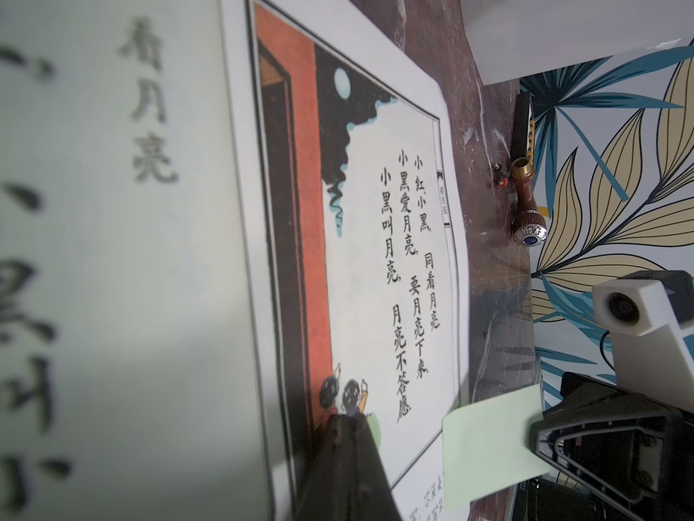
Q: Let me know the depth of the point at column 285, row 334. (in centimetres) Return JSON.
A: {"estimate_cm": 8.2}
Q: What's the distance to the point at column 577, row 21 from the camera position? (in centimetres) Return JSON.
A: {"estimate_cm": 21.7}
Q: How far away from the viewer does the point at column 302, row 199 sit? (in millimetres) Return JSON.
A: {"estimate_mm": 89}
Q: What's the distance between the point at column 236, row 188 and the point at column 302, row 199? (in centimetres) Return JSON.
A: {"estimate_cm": 2.2}
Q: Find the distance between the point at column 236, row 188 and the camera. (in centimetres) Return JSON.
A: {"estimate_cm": 7.1}
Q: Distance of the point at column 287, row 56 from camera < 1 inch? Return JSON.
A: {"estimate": false}
